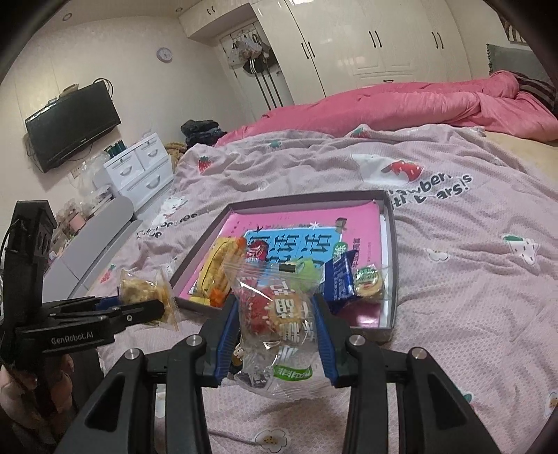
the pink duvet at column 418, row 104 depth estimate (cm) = 50.3
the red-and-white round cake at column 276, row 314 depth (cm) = 9.2
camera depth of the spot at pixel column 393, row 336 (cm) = 16.7
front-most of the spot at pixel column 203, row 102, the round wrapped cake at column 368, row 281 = round wrapped cake at column 368, row 281
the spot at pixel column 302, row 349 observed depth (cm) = 9.1
